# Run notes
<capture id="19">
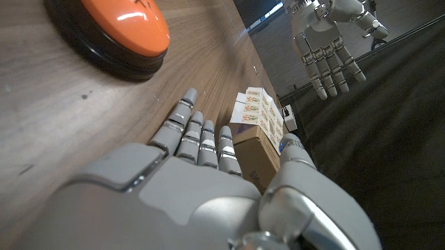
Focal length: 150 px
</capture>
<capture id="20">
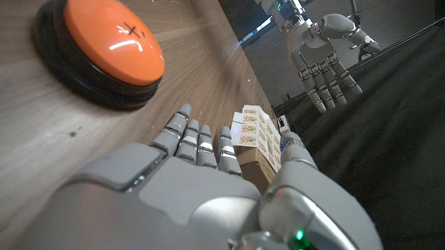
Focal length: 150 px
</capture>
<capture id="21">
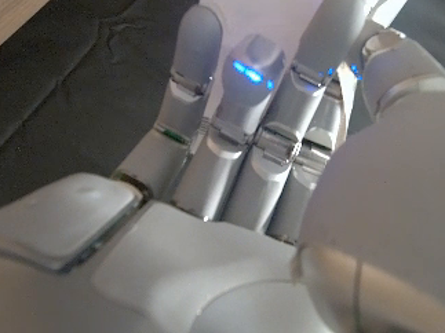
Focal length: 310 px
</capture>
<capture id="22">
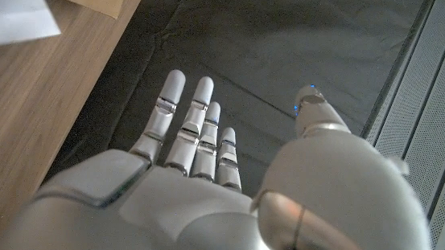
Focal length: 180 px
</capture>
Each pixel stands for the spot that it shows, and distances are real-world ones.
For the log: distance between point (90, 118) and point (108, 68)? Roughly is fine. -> Around 133 mm.
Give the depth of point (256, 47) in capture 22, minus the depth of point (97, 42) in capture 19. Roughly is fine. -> 466 mm.
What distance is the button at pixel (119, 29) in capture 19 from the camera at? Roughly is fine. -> Around 111 mm.
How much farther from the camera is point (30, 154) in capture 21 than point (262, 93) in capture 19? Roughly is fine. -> 243 mm.
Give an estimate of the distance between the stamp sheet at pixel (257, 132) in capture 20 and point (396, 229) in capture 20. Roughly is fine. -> Around 491 mm.
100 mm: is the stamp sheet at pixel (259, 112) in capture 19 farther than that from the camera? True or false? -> True.
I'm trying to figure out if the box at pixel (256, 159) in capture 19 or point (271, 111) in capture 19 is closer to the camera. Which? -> The box at pixel (256, 159) in capture 19.
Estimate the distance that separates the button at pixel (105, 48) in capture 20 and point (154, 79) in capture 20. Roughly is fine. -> Around 39 mm.
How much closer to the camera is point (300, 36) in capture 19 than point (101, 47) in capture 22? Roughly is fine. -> 56 mm.
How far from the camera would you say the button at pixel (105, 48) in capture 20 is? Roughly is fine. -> Around 104 mm.
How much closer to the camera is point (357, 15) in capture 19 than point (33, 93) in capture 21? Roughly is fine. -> 200 mm.
